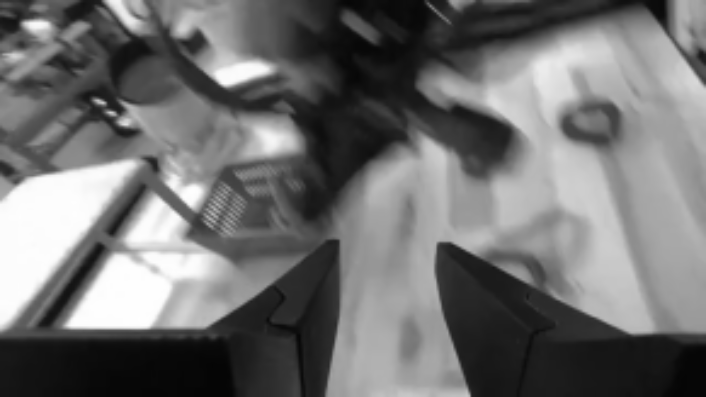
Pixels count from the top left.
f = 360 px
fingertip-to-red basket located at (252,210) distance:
0.373 meters
